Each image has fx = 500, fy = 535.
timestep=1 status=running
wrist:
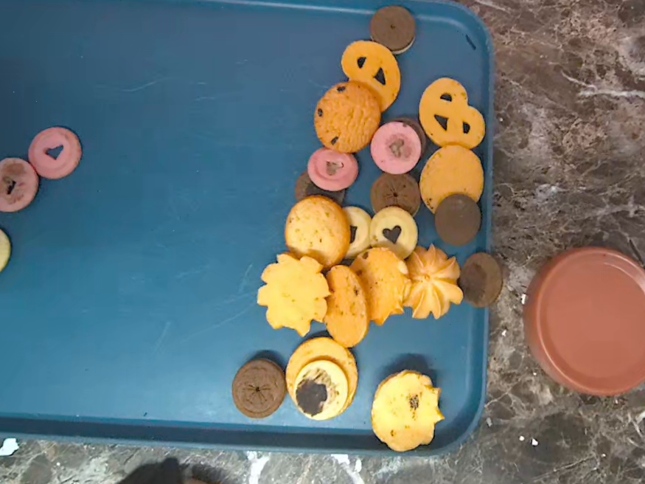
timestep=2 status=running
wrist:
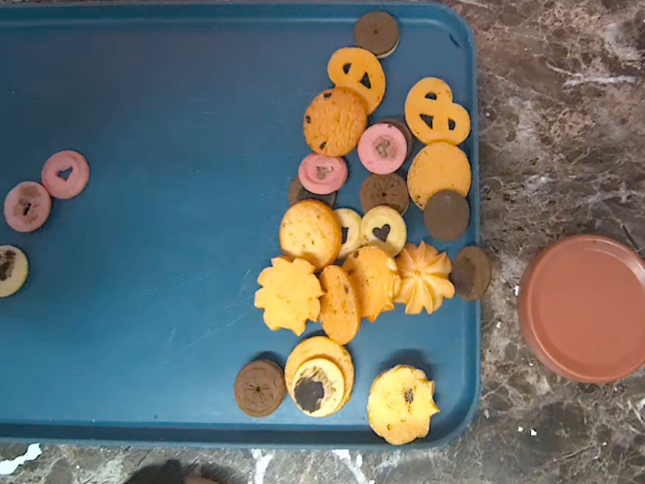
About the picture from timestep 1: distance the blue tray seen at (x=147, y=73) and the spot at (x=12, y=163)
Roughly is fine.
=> About 9 cm.
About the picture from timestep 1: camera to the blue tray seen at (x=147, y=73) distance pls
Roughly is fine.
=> 35 cm from the camera.
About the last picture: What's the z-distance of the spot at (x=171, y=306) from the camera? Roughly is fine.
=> I'd estimate 34 cm.
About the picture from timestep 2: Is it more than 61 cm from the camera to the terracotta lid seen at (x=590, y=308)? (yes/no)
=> No
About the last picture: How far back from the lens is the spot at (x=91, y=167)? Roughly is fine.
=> Depth: 37 cm.
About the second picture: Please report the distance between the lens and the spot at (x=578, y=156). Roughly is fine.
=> Around 30 cm.
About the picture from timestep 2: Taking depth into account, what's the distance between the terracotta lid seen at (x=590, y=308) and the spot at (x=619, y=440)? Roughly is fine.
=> I get 8 cm.
